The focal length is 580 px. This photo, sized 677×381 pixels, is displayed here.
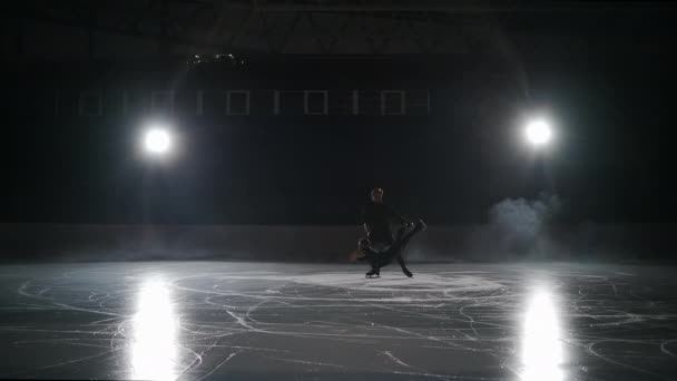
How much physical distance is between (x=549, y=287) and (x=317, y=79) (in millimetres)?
12861

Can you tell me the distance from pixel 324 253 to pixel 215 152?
230 inches

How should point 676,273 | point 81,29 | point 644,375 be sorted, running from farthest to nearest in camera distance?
point 81,29 → point 676,273 → point 644,375

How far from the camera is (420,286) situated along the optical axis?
10617 millimetres

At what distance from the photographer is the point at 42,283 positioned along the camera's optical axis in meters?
11.0

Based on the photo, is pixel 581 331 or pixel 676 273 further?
pixel 676 273

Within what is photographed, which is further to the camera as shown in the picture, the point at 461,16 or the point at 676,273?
the point at 461,16

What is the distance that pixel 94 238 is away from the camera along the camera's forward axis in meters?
18.4

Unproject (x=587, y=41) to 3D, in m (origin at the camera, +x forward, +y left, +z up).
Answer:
(20.52, -8.87, 5.30)

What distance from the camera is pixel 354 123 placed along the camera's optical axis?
20922 millimetres

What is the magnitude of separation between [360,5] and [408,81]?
5.67 meters

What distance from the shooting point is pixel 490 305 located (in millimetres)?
8227

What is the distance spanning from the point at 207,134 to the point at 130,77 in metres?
3.75

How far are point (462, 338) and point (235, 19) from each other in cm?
1767

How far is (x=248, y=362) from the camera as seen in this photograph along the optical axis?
4879mm

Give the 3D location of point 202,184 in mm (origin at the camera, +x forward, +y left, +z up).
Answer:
(20578, 4877, 219)

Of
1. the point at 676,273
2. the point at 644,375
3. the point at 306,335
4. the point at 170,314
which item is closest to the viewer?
the point at 644,375

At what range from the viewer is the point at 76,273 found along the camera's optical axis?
13.3 m

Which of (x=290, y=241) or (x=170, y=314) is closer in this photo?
(x=170, y=314)

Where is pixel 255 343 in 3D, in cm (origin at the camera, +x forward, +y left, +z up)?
(566, 82, -150)

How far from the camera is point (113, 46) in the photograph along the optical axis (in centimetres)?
2283

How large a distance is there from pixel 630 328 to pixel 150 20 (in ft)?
67.9

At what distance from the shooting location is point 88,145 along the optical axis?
21125 mm
